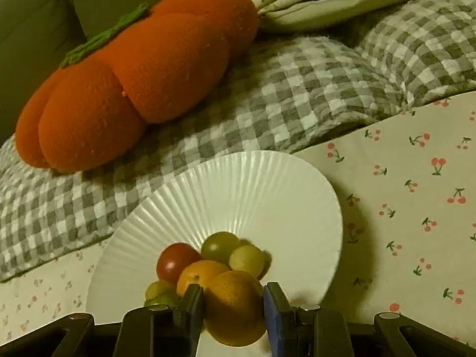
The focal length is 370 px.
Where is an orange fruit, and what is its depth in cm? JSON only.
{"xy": [232, 297], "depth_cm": 13.0}
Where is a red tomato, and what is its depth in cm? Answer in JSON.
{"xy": [178, 255], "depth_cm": 27.8}
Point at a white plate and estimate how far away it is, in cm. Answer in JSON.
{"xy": [270, 198], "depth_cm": 29.1}
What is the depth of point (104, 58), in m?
0.362
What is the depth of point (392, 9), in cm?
39.5
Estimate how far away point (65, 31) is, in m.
0.784
